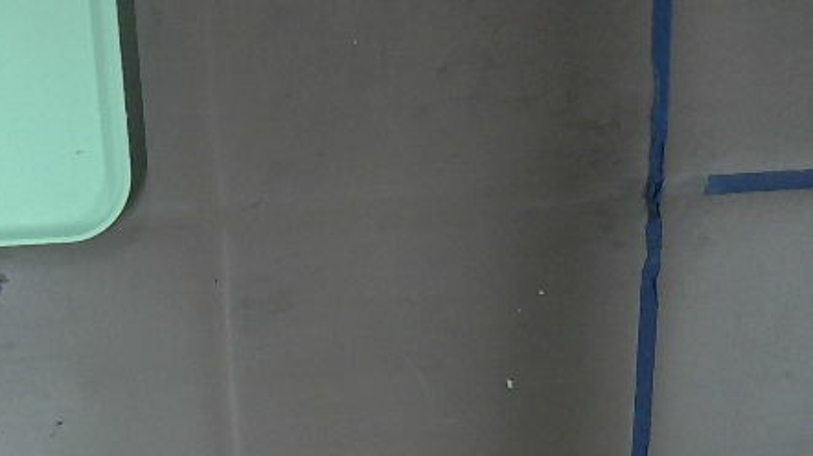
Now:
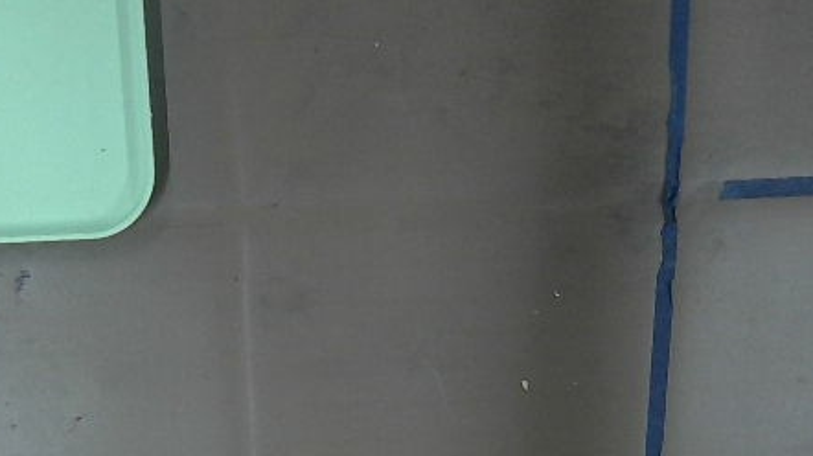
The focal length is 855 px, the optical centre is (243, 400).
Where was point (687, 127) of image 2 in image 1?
[670, 122]
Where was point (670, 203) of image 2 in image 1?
[654, 198]
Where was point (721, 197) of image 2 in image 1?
[706, 192]
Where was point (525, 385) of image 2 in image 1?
[510, 384]
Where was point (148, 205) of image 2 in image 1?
[125, 207]
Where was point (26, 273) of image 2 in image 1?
[4, 277]
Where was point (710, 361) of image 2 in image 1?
[697, 357]
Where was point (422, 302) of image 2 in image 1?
[404, 302]
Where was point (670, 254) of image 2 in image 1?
[655, 250]
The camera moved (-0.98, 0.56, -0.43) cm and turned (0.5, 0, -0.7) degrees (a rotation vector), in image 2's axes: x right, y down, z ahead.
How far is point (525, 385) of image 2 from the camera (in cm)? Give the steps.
Same point in image 1: (510, 384)
Lens distortion: small
Corrected for the turn = (510, 384) rotated by (-0.5, 0, 0.7) degrees = (510, 395)
Parallax in x = 510 − 525 = -15 px
Pixels from centre = 510 − 243 = 267 px
Depth = (focal length × move right − pixels from centre × move ahead) / parallax = (855 × (-0.98) − 267 × (-0.43)) / (-15) = (-837.9 − (-114.81)) / (-15) = -723.09 / (-15) = 48.2 cm
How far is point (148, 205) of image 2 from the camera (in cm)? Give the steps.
Same point in image 1: (125, 207)
Lens distortion: small
Corrected for the turn = (125, 207) rotated by (-0.5, 0, 0.7) degrees = (128, 213)
Parallax in x = 128 − 148 = -20 px
Pixels from centre = 128 − 243 = -115 px
Depth = (focal length × move right − pixels from centre × move ahead) / parallax = (855 × (-0.98) − (-115) × (-0.43)) / (-20) = (-837.9 − 49.45) / (-20) = -887.35 / (-20) = 44.4 cm
